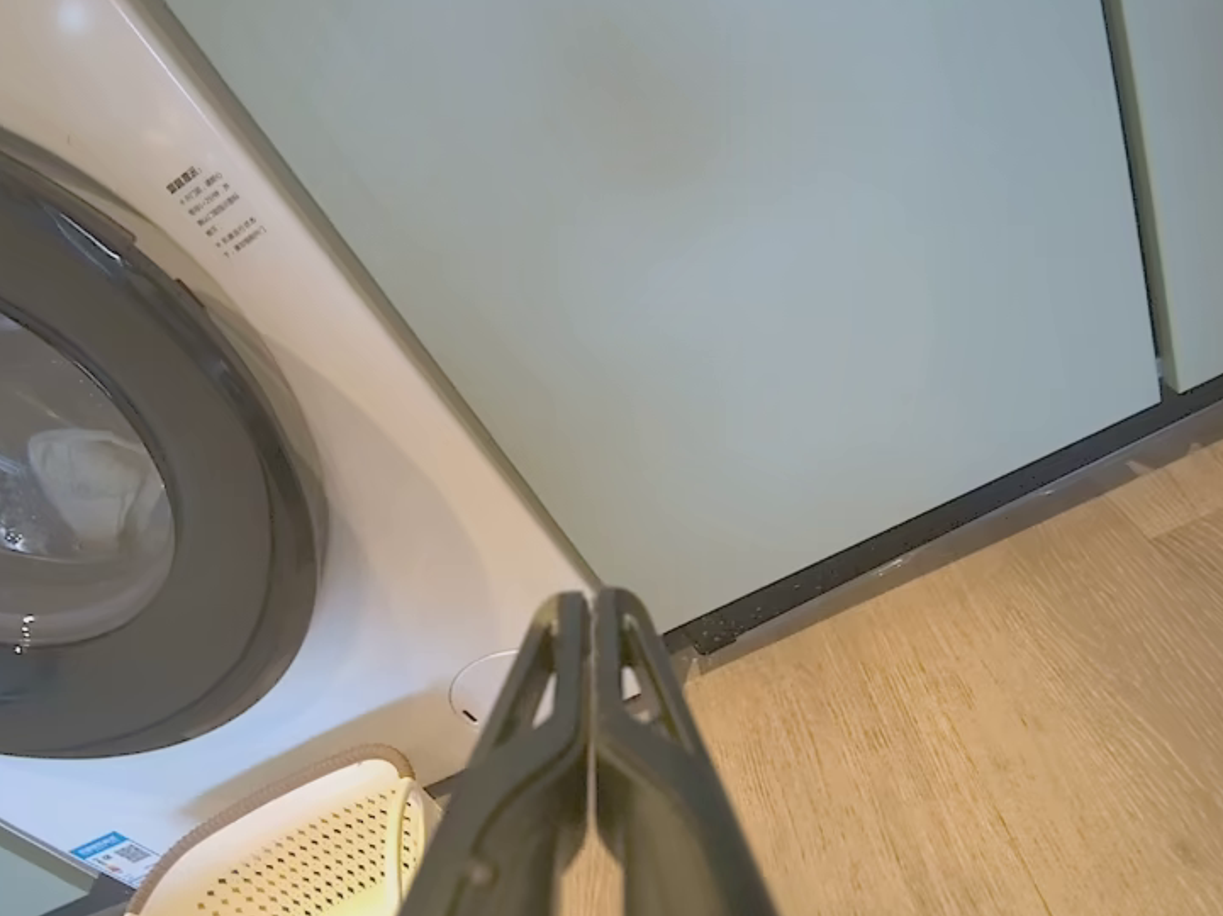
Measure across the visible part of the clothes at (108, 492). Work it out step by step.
True size ≈ 8.1 cm
Endpoints: (64, 428), (135, 531)
Apparent size = sqrt((135 - 64)^2 + (531 - 428)^2) = 125 px
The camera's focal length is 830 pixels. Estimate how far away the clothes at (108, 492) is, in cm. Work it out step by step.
Distance from the camera = focal length * true size / apparent size = 830 * 8.1 / 125 = 53.8 cm
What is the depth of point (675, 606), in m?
0.661
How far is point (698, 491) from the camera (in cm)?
59.5
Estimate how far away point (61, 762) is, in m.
0.710
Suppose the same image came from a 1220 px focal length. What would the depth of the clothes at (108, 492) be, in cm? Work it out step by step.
Distance from the camera = focal length * true size / apparent size = 1220 * 8.1 / 125 = 79.1 cm
